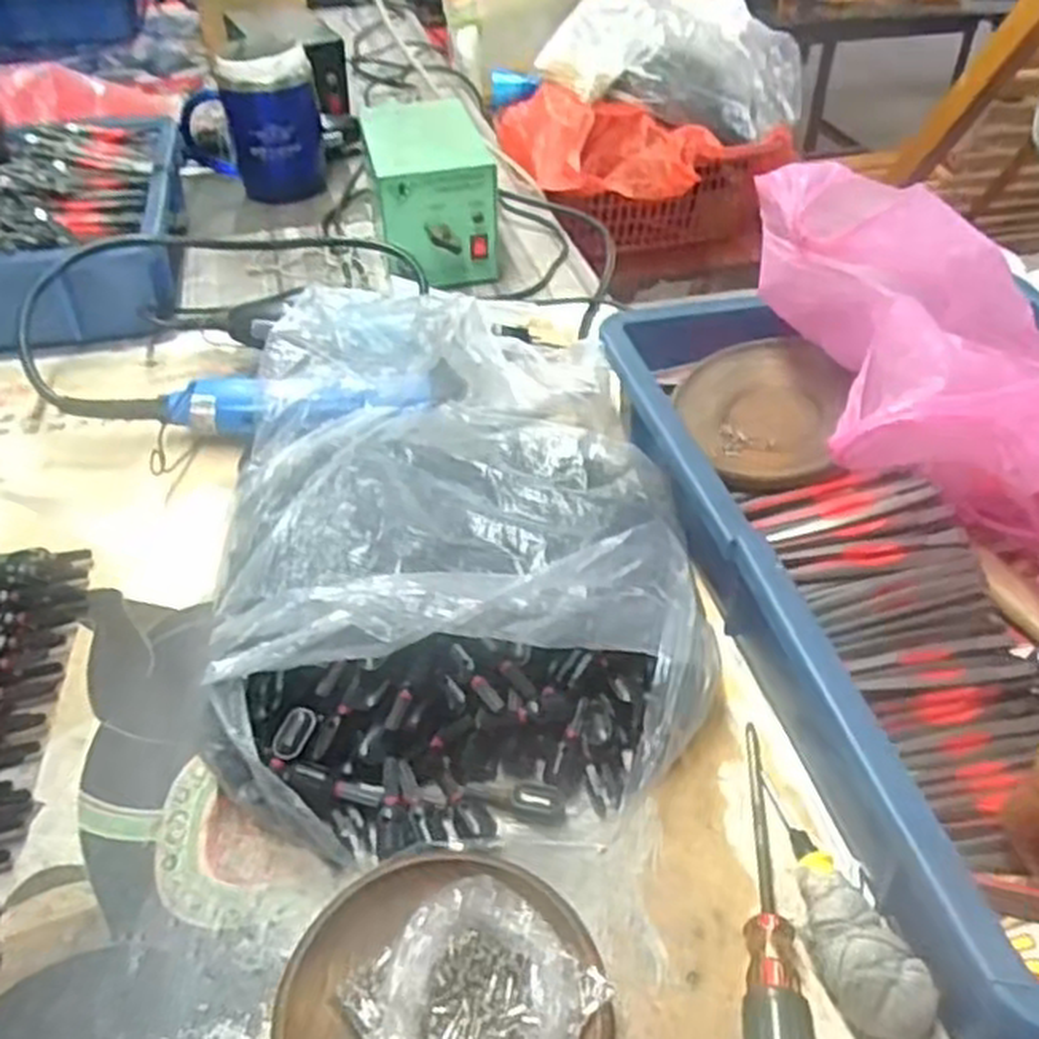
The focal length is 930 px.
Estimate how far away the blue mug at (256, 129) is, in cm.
86.4
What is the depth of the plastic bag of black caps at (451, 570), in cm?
49.5
